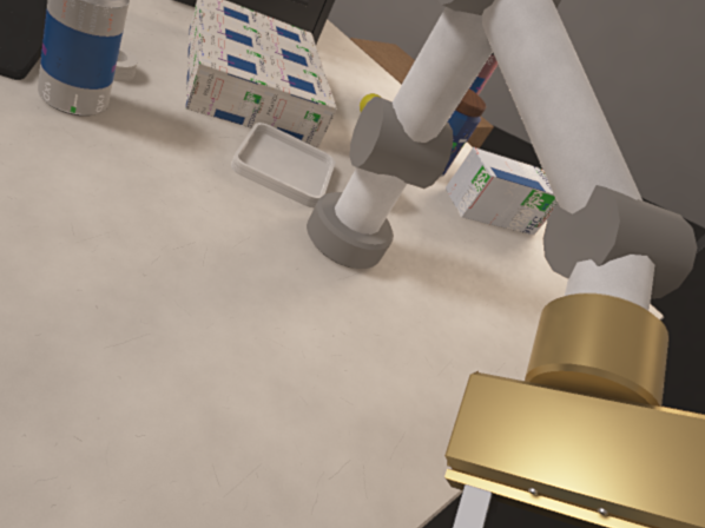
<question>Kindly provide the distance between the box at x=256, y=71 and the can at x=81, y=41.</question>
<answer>8.3 inches.</answer>
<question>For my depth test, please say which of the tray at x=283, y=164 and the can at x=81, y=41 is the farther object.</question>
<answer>The tray.</answer>
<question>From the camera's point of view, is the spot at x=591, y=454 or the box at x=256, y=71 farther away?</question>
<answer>The box at x=256, y=71.</answer>
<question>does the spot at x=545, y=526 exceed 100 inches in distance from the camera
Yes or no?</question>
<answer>No.</answer>
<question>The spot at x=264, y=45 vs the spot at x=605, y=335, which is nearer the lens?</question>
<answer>The spot at x=605, y=335.</answer>
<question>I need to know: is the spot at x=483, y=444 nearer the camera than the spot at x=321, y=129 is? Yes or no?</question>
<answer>Yes.</answer>
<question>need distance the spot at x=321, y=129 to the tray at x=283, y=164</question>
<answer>3.4 inches.</answer>
